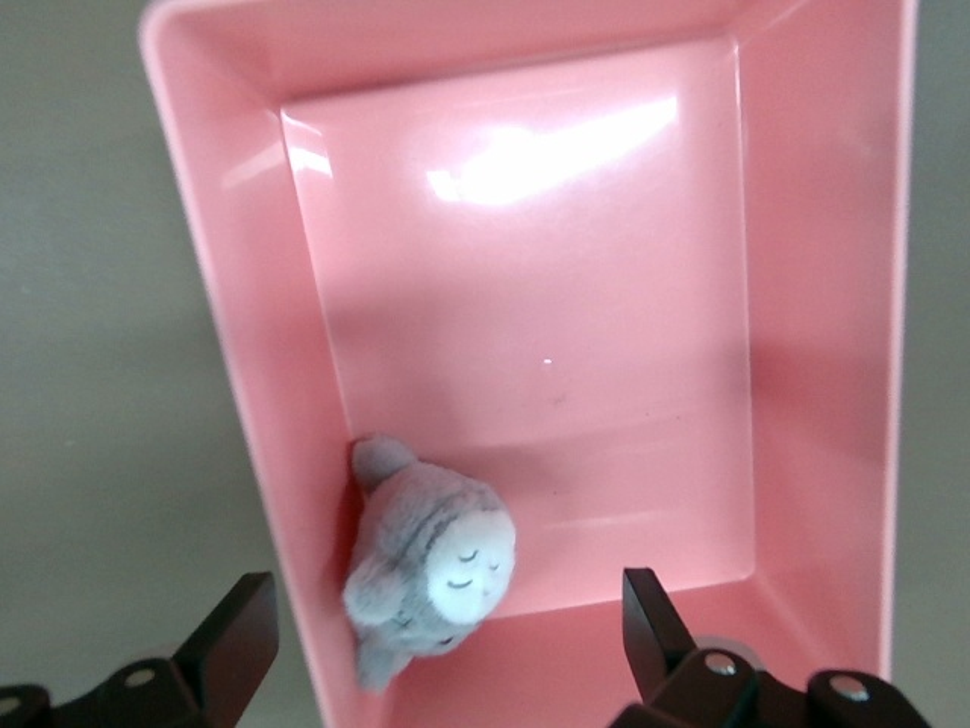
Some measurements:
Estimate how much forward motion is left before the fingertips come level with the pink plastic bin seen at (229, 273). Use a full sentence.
Counting only the direction the gripper points, the pink plastic bin seen at (229, 273) is ahead of the jaw tips by 6 centimetres.
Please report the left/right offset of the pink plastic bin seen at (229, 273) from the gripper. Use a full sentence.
In the left-right direction, the pink plastic bin seen at (229, 273) is displaced from the claw by 8 centimetres to the left.
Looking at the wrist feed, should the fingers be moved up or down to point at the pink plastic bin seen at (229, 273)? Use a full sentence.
In the wrist camera image, pointing straight at the pink plastic bin seen at (229, 273) requires the gripper to move up.
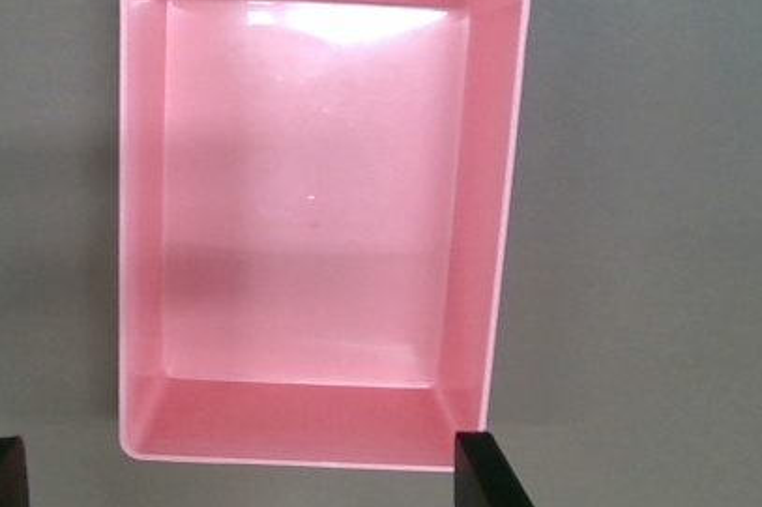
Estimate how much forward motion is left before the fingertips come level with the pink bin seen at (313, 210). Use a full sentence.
Counting only the direction the gripper points, the pink bin is ahead of the jaw tips by 39 centimetres.
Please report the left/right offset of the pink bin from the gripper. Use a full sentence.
In the left-right direction, the pink bin is displaced from the claw by 3 centimetres to the right.
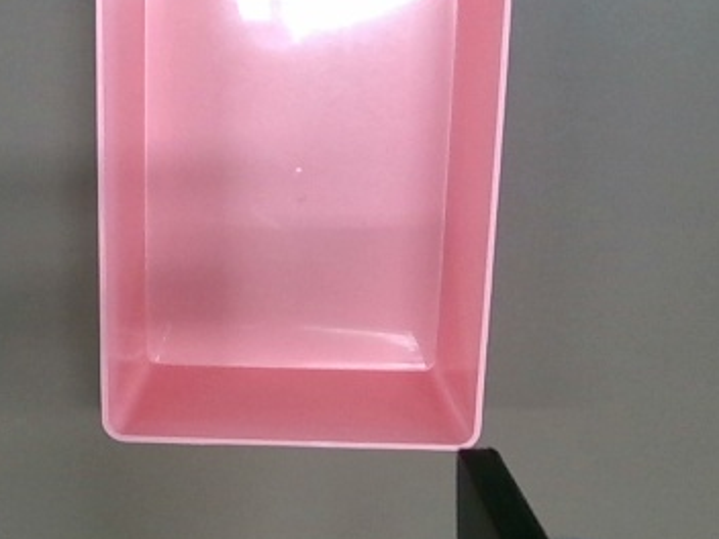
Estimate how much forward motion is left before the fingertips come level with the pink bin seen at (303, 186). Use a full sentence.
Counting only the direction the gripper points, the pink bin seen at (303, 186) is ahead of the jaw tips by 41 centimetres.
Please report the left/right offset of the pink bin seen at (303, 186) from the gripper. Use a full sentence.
In the left-right direction, the pink bin seen at (303, 186) is displaced from the claw by 3 centimetres to the right.
